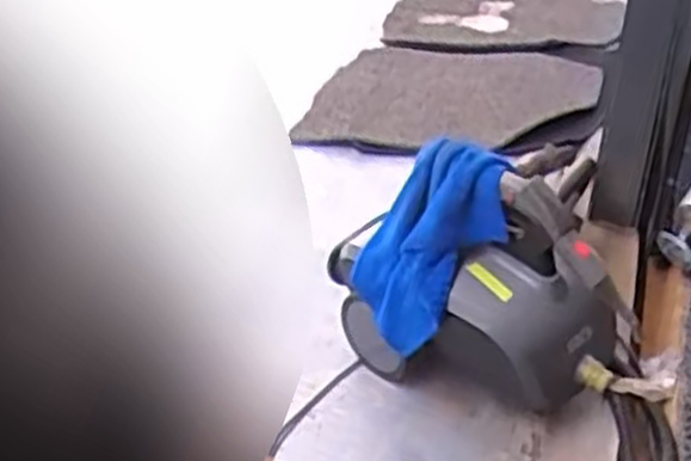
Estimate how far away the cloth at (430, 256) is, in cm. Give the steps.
Opposite edges: (504, 156), (388, 346)
True size: about 29.5 cm
Apparent size = sqrt((504 - 388)^2 + (346 - 156)^2) = 223 px
Focal length: about 960 px
Distance from the camera = focal length * true size / apparent size = 960 * 29.5 / 223 = 127.0 cm
